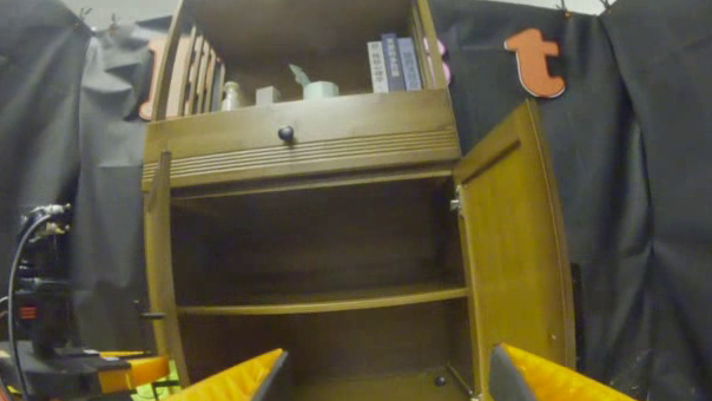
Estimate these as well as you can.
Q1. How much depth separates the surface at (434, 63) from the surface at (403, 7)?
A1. 19 cm

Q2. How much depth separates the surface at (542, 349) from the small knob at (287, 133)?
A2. 27 cm

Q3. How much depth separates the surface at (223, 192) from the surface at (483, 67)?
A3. 42 cm

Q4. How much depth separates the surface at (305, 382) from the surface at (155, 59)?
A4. 14 cm

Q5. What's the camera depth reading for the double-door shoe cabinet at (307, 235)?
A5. 93 cm

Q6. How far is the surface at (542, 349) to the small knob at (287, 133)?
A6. 49 cm

